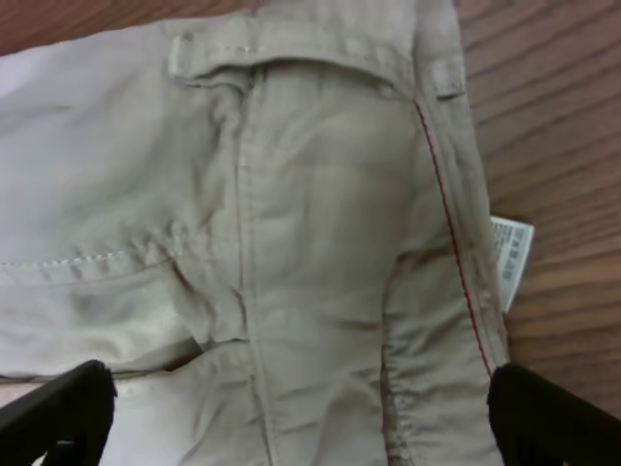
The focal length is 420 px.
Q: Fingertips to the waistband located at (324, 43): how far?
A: 14.0 centimeters
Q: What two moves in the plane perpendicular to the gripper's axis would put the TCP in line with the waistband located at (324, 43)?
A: 0.9 centimeters right, 7.0 centimeters up
